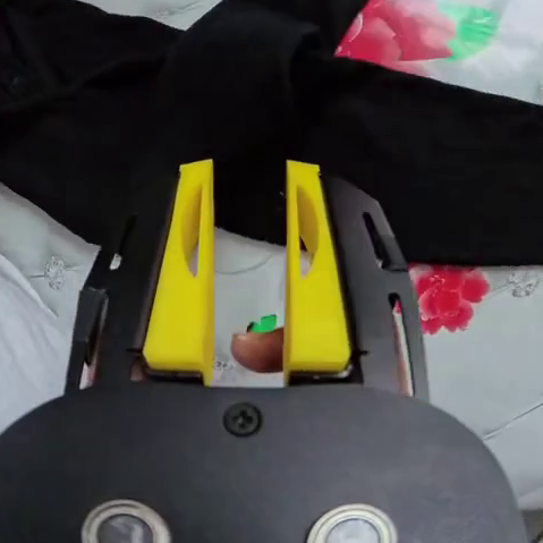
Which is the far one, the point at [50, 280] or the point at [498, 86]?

The point at [50, 280].

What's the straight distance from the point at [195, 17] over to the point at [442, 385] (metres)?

0.436 meters.

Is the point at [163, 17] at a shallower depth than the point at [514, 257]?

No.

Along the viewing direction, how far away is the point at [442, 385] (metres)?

0.251 meters.

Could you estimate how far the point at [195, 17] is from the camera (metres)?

0.262 meters.

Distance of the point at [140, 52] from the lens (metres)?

0.264 meters.

